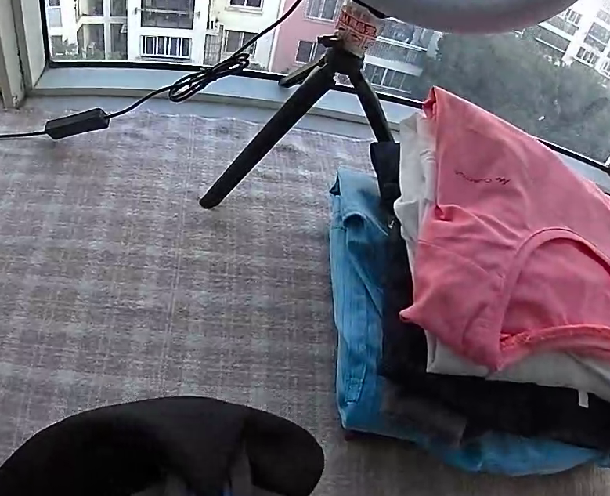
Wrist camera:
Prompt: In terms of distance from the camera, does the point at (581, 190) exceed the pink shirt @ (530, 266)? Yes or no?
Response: yes

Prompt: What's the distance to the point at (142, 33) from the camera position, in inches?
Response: 19.8 in

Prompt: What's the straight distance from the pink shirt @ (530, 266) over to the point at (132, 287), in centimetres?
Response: 28.5 cm

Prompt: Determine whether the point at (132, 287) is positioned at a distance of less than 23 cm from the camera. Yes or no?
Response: no

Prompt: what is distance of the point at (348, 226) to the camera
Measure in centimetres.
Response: 36.2 cm

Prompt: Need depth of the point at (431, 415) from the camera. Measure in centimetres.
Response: 26.4 cm

